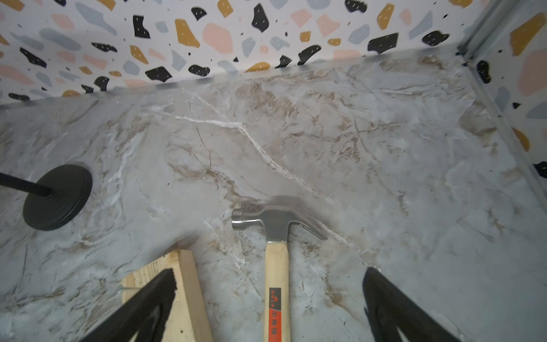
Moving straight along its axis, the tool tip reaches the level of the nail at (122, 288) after 8.7 cm.
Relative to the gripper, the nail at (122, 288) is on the left.
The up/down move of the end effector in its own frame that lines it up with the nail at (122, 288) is 14.1 cm down.
